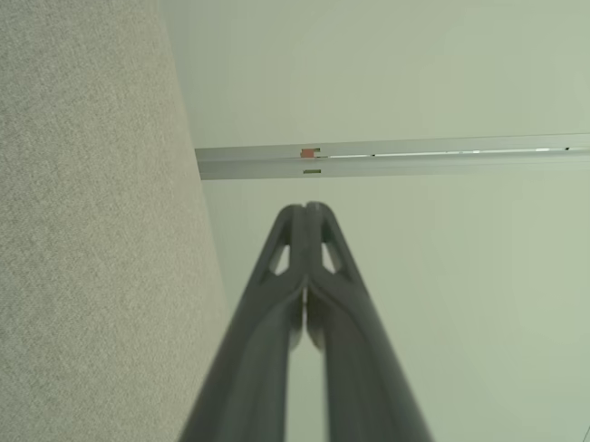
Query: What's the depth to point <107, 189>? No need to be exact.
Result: 11 inches
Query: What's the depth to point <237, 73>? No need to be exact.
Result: 29 inches
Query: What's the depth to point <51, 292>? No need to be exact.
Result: 9 inches
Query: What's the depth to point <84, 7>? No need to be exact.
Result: 10 inches
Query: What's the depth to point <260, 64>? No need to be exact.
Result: 28 inches
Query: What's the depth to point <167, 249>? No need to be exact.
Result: 15 inches
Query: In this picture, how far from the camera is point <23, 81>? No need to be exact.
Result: 8 inches
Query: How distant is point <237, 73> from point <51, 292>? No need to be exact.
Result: 23 inches
